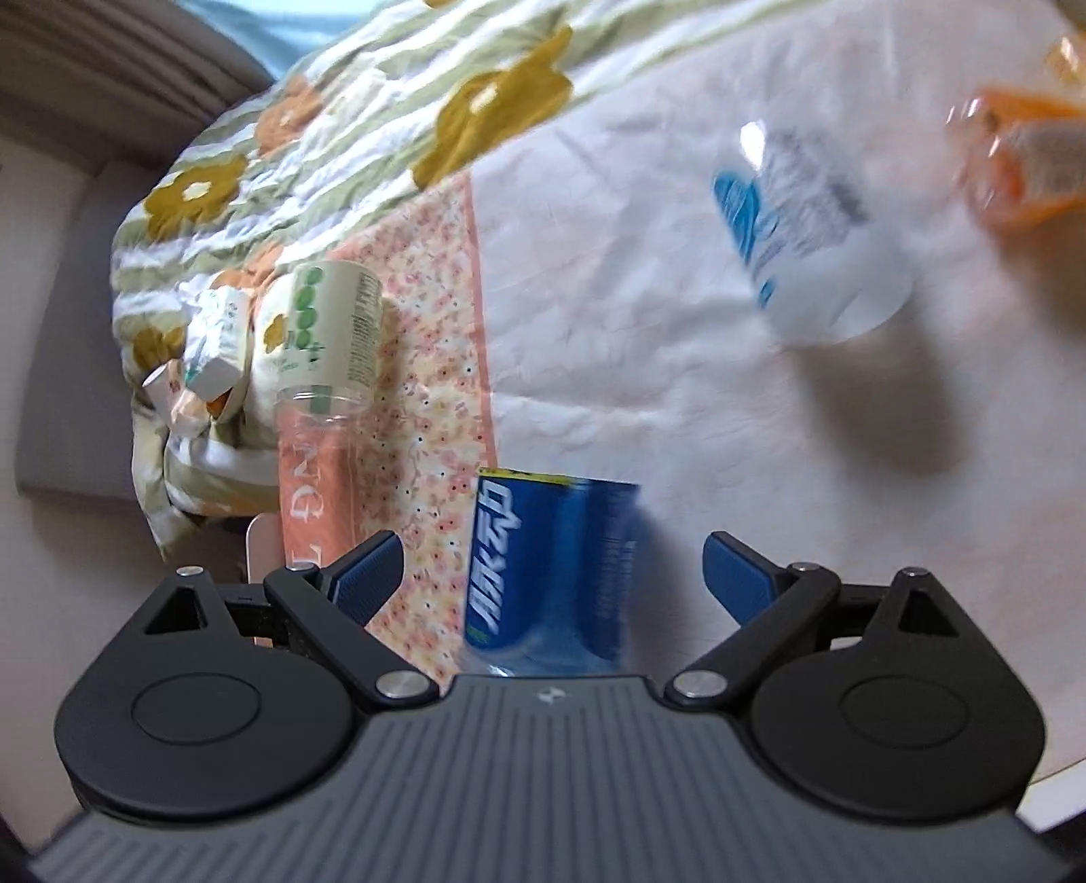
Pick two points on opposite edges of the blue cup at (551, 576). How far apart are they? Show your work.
True span ~ 5.4 cm
Edge pixels: (468, 569), (627, 584)
Span in pixels = sqrt((627 - 468)**2 + (584 - 569)**2) = 160 px
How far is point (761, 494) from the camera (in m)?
0.186
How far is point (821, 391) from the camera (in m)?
0.181
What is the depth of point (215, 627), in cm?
6.3
